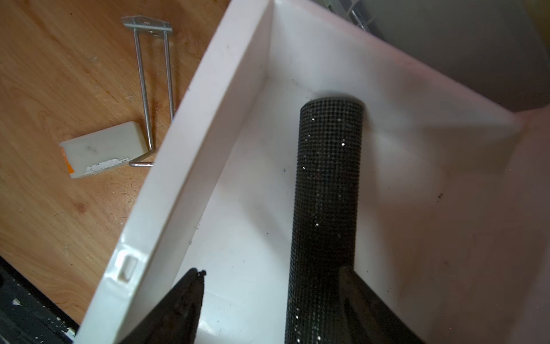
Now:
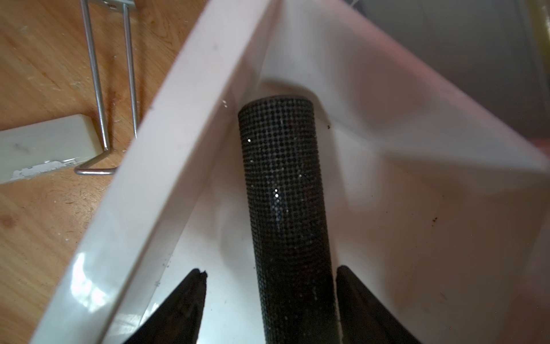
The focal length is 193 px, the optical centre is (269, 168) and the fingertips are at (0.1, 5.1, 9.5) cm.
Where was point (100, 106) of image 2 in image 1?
[146, 114]
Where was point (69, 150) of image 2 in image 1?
[124, 150]
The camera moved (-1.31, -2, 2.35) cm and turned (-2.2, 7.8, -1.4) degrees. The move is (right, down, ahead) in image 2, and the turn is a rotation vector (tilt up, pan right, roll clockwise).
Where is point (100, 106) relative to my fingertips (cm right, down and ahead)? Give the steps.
Same point in image 1: (146, 114)
Lens distortion: small
With the camera's turn undone = (146, 114) rotated by (2.2, -7.8, 1.4) degrees = (105, 96)
Parallax in y = 96 − 106 = -10 px
Pixels from centre = 96 − 168 = -72 px
Depth = (focal length × move down − pixels from centre × move ahead) ÷ parallax = (193 × (-2) − (-72) × 2.35) ÷ (-10) = (-386 − (-169.2)) ÷ (-10) = -216.8 ÷ (-10) = 21.7 cm
Right of the camera ≈ -19.1 cm
Down from the camera ≈ -6.5 cm
Offset = (right, down, depth) − fingertips = (-19.1, -6.5, 21.7) − (0.1, 5.1, 9.5) = (-19.2, -11.6, 12.2) cm
Between the fingers? no
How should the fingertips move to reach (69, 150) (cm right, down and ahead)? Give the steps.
Same point in image 1: (124, 150)
Lens distortion: small
With the camera's turn undone = (124, 150) rotated by (2.2, -7.8, 1.4) degrees = (78, 135)
Parallax in y = 135 − 150 = -15 px
Pixels from centre = 135 − 168 = -33 px
Depth = (focal length × move down − pixels from centre × move ahead) ÷ parallax = (193 × (-2) − (-33) × 2.35) ÷ (-15) = (-386 − (-77.55)) ÷ (-15) = -308.45 ÷ (-15) = 20.6 cm
Right of the camera ≈ -21.5 cm
Down from the camera ≈ -1.8 cm
Offset = (right, down, depth) − fingertips = (-21.5, -1.8, 20.6) − (0.1, 5.1, 9.5) = (-21.6, -6.9, 11.1) cm
Between the fingers? no
